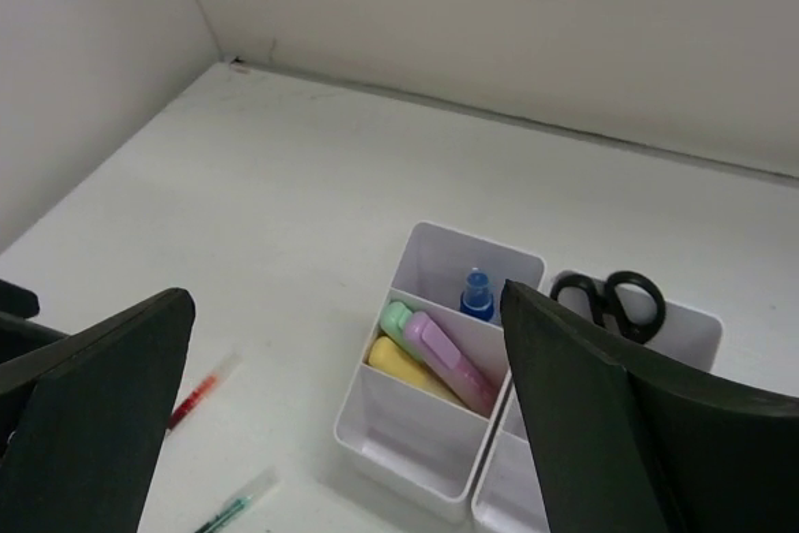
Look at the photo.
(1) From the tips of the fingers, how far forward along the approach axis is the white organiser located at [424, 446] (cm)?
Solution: Still 5.2cm.
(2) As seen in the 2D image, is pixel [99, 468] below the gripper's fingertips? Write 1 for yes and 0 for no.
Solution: 1.
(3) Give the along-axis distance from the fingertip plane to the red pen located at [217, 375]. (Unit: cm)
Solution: Looks like 12.5cm.
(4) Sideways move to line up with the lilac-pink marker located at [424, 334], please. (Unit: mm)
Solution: Should be 44mm right.
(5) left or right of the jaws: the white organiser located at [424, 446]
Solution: Hmm, right.
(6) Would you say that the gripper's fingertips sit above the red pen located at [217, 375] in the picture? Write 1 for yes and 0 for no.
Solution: 1.
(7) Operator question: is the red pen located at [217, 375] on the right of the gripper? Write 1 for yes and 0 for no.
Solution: 0
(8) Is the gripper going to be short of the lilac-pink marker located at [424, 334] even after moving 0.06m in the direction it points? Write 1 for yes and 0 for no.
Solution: 1
